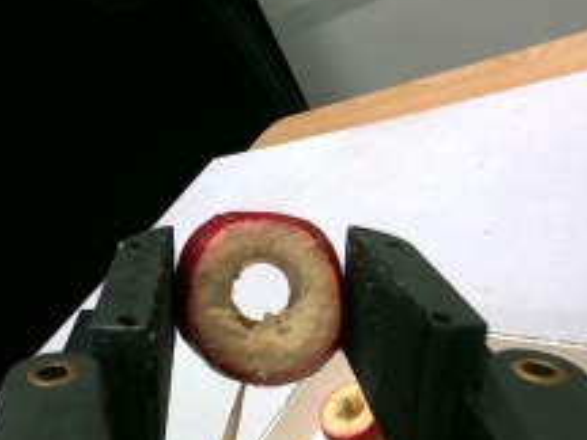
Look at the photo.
The distance from the camera to the point at <286, 104> is 159 cm.
From the lens, the point at <504, 161> is about 34 cm away.
The point at <172, 169> sits 138 cm from the camera.
The segment joining the point at <466, 169> and the point at <324, 69> has a length of 143 cm.
From the lens, the point at <466, 169> is about 36 cm away.
Of the two, the point at <324, 69> and the point at <392, 205>, the one nearest the camera is the point at <392, 205>.
